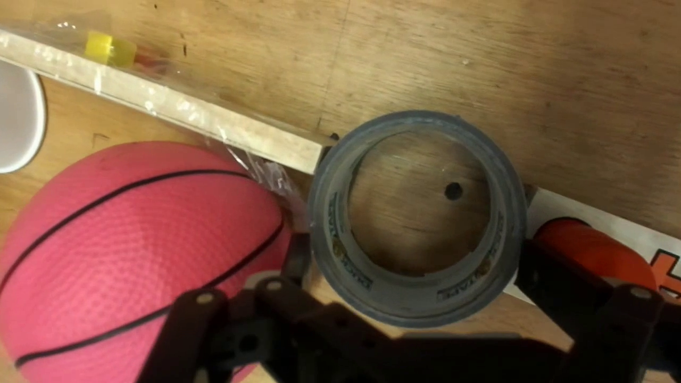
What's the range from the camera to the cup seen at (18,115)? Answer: about 24.4 cm
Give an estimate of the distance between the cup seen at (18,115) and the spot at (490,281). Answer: about 28.9 cm
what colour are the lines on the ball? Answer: black
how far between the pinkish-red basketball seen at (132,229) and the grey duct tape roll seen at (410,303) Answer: about 11.7 cm
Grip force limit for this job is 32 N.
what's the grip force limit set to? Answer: 32 N
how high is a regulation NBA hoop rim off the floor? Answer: The rim is 10 feet (about 3.05 m) above the floor.
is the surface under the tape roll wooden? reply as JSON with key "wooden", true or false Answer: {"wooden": true}
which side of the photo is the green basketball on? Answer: left side, but it's pink
